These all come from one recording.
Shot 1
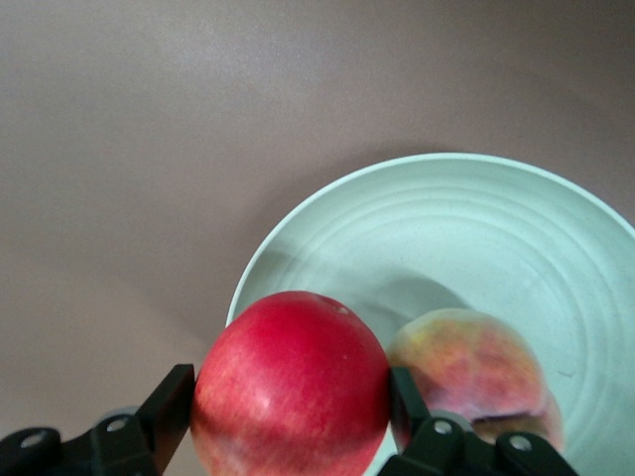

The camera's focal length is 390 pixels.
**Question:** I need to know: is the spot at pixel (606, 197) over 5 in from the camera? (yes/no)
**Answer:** Yes

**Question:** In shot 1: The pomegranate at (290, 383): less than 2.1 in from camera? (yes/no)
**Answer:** No

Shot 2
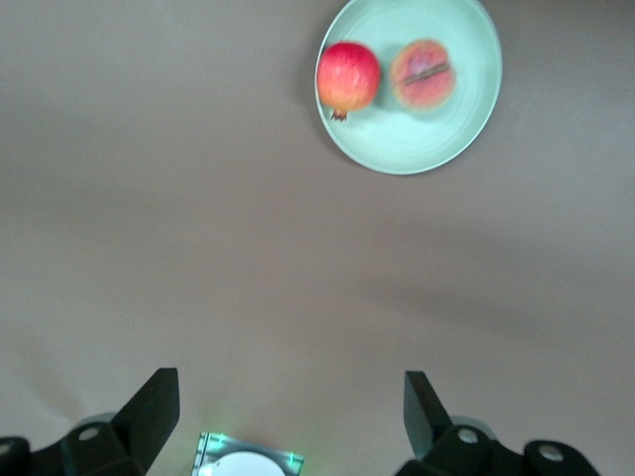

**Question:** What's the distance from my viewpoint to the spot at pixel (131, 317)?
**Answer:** Approximately 24.0 in

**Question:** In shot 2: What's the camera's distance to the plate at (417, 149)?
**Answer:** Approximately 20.0 in

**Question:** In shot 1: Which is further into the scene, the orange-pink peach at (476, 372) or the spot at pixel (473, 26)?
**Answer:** The spot at pixel (473, 26)

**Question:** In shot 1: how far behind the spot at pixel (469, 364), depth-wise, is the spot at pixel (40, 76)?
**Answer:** Approximately 2.5 in

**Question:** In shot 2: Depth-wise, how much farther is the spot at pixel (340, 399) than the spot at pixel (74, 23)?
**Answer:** Approximately 5.8 in

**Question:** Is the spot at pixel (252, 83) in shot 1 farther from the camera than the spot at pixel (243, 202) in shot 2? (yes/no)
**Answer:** No

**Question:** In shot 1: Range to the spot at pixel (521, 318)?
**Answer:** Approximately 7.9 in

